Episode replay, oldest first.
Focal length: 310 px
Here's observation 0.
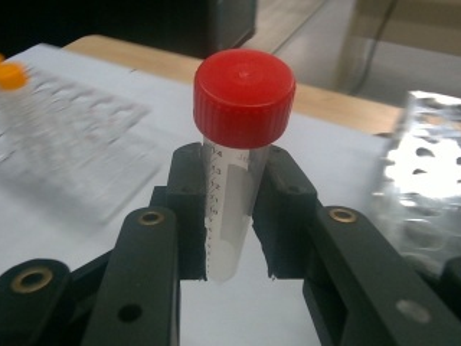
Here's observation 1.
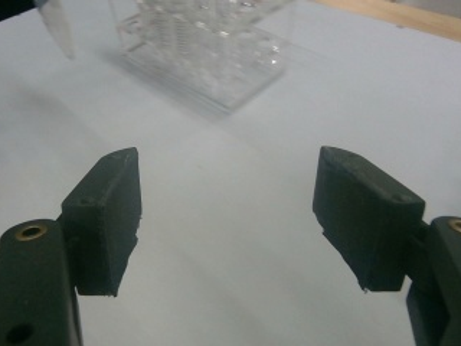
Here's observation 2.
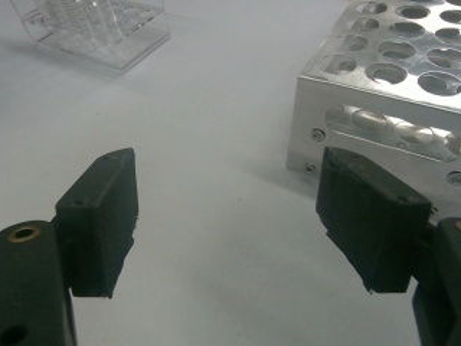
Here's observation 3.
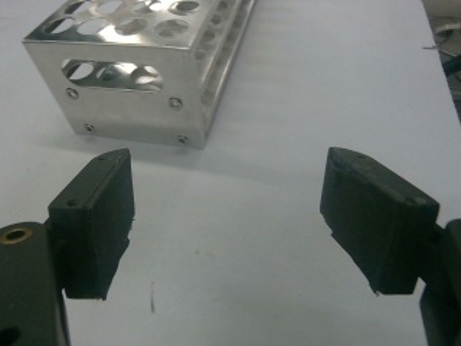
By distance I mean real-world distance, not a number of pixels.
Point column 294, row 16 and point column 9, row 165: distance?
Approximately 290 millimeters.
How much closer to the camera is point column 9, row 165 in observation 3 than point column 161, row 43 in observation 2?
133 millimeters.
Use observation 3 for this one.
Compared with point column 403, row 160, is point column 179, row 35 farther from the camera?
No.
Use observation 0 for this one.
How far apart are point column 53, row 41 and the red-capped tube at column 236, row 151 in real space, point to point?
Approximately 1235 millimeters.
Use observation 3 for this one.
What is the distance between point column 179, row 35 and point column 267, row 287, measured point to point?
Approximately 134 millimeters.
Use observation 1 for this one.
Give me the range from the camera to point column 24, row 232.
Approximately 65 millimeters.
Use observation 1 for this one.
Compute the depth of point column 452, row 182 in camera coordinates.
Approximately 223 millimeters.
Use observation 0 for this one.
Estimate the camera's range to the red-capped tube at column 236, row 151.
Approximately 65 millimeters.
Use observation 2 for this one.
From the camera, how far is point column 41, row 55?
Approximately 345 millimeters.
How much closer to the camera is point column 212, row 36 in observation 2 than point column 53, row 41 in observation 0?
690 millimeters.
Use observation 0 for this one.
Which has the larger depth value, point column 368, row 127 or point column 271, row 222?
Point column 368, row 127.
